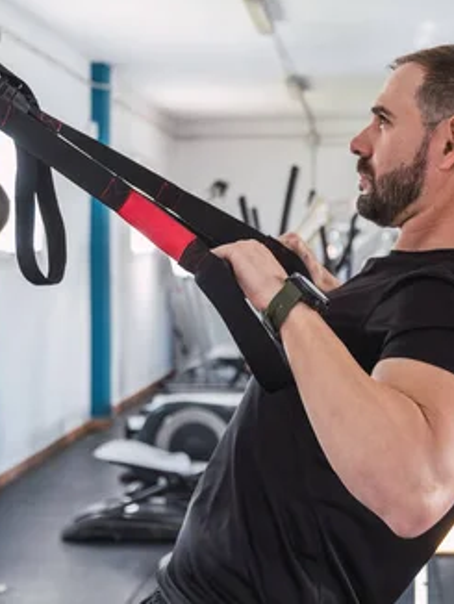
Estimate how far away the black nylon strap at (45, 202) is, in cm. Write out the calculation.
Edge pixels: (39, 158), (42, 286)
Physical span ≈ 17.8 cm
Span in the image = √((42 - 39)² + (286 - 158)²) = 128 px
Focal length ≈ 1040 px
Depth = focal length · physical span / span in the image = 1040 · 17.8 / 128 = 144.6 cm
